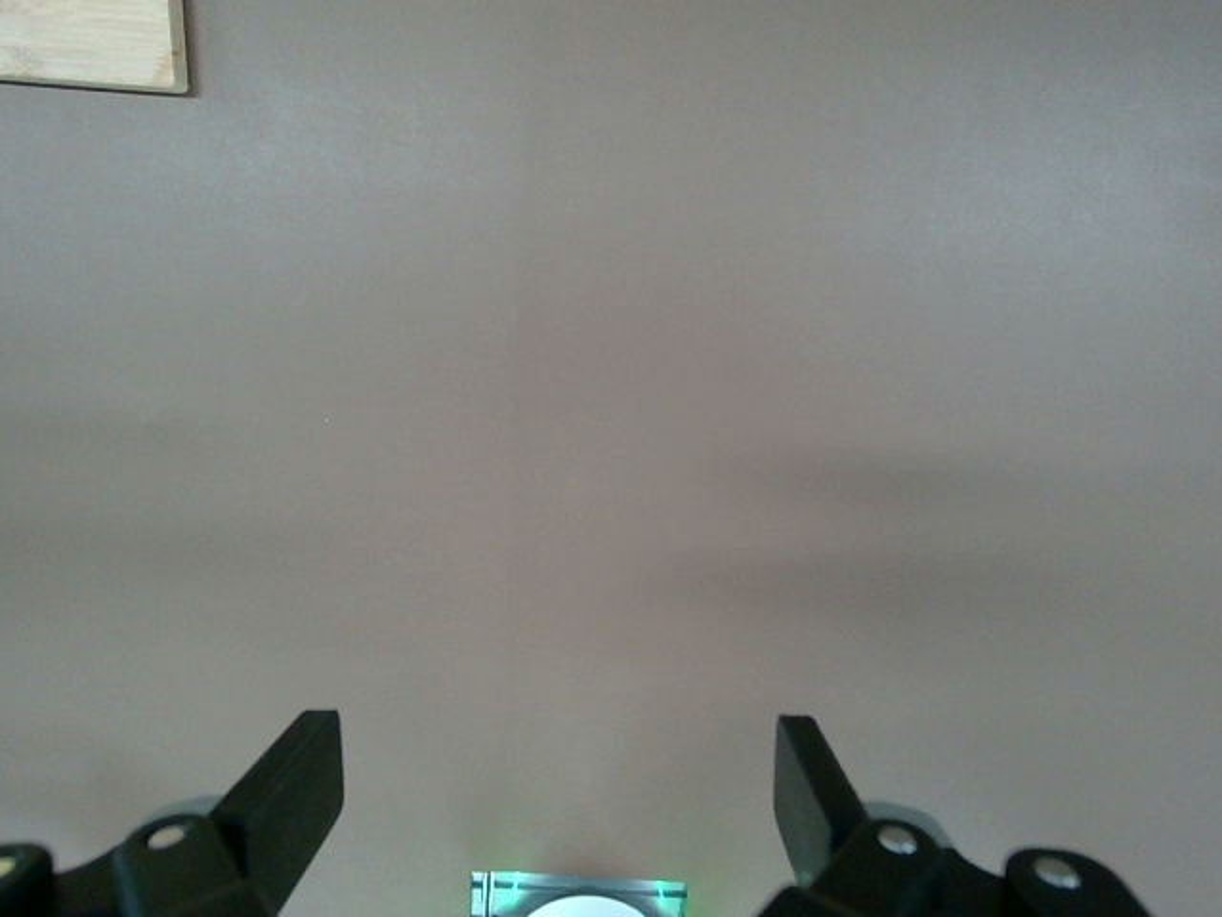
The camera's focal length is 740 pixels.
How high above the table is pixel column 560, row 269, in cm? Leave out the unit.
0.0
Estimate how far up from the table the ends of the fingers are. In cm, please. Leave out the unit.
40.6
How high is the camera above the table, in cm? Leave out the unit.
55.0
